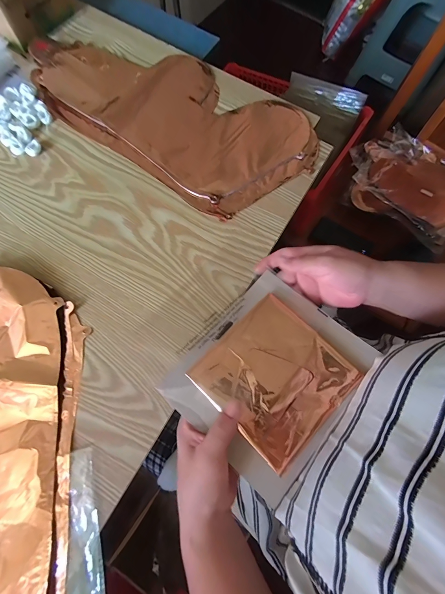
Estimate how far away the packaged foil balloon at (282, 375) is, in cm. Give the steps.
Opposite edges: (336, 321), (229, 463)
Physical size ≈ 19.5 cm
Apparent size = √((336 - 229)² + (463 - 321)²) = 178 px
Focal length ≈ 270 px
Depth = focal length × physical size / apparent size = 270 × 19.5 / 178 = 29.6 cm
